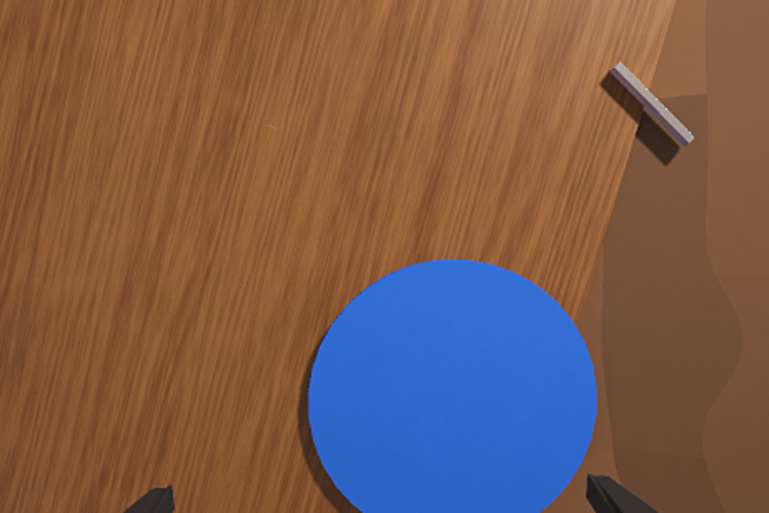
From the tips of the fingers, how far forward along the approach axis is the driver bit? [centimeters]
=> 9 centimetres.
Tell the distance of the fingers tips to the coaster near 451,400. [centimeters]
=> 8 centimetres.
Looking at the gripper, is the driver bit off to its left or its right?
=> Right.
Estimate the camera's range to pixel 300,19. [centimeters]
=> 20 centimetres.
